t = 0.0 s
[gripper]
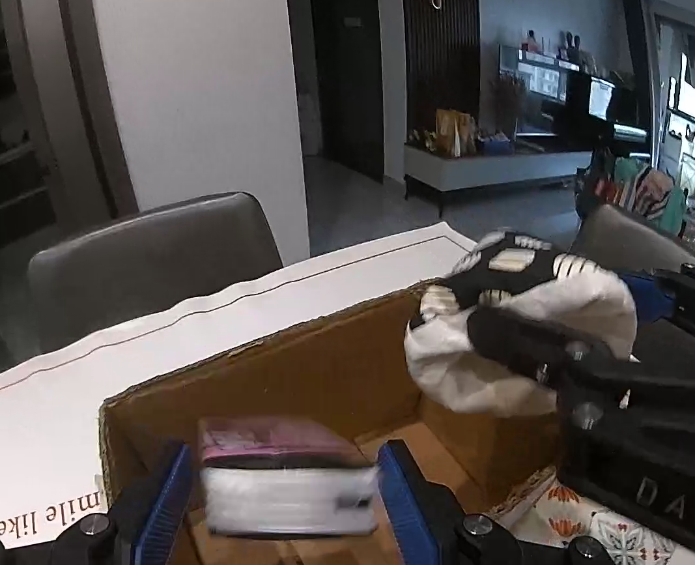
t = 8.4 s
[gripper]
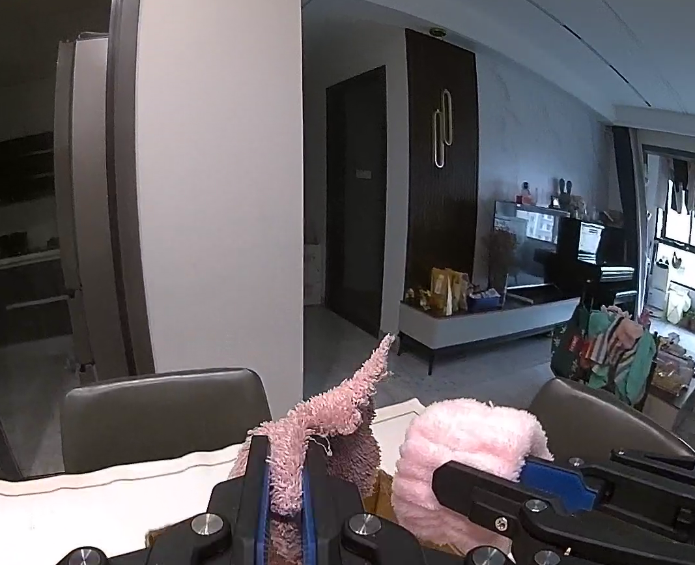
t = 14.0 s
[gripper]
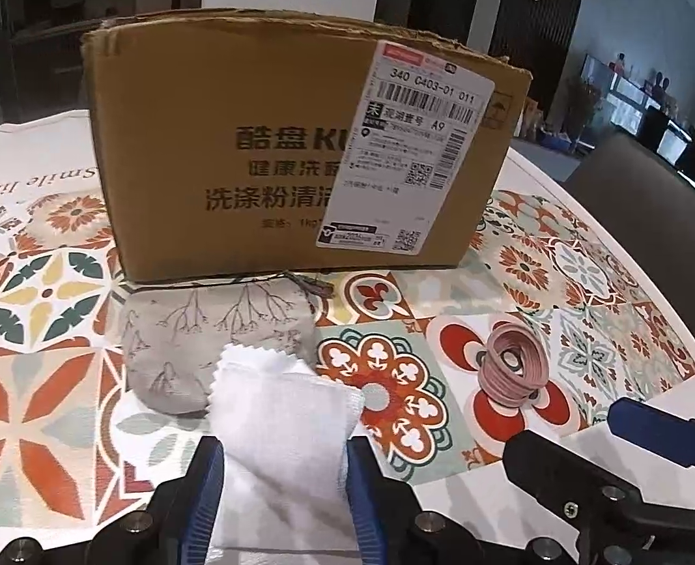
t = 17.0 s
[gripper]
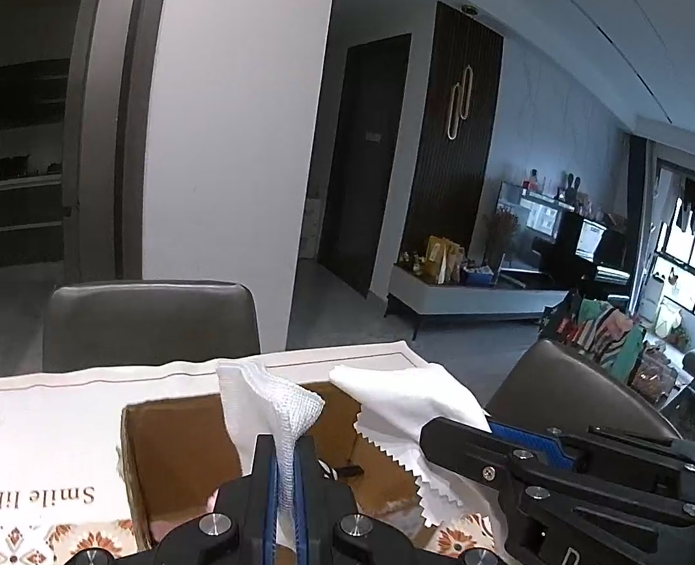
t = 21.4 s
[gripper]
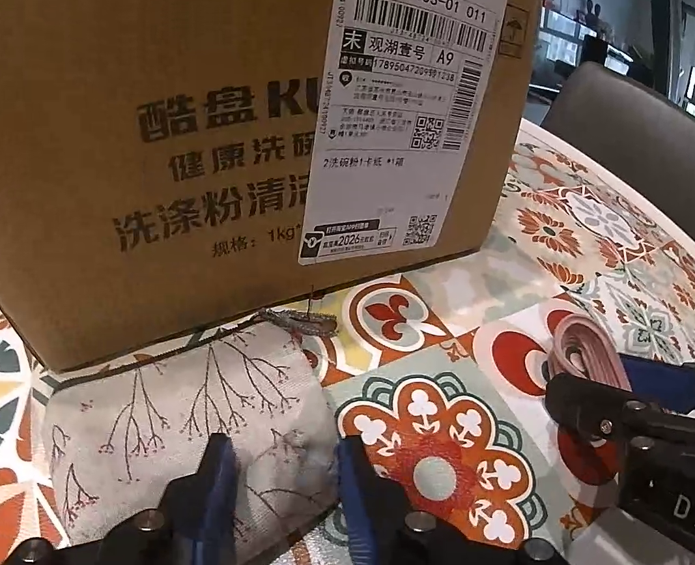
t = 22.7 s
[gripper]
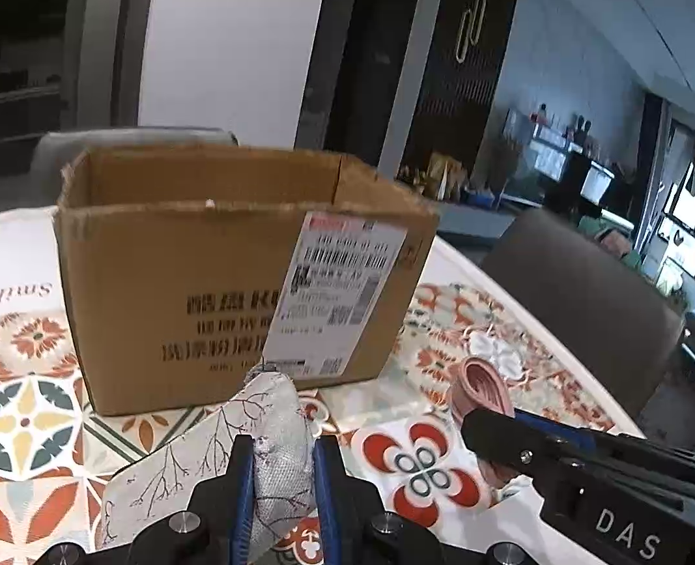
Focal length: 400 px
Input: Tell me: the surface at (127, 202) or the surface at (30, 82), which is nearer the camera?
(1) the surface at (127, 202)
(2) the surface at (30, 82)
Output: 1
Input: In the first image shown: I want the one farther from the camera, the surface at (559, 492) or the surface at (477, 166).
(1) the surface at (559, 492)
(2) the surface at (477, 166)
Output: 2
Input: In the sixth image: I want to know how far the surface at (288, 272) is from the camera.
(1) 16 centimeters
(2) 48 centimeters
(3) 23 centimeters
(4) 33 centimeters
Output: 3
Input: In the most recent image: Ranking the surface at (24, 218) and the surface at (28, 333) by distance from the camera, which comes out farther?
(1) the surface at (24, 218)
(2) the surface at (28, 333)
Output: 1
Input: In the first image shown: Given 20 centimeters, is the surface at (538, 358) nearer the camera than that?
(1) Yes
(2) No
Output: 1
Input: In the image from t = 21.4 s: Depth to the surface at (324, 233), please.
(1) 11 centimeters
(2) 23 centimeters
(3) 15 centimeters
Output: 3
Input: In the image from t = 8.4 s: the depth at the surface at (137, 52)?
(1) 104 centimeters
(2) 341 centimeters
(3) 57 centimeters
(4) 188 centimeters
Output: 1
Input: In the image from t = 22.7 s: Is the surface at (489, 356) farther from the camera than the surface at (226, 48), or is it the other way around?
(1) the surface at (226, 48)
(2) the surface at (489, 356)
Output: 1
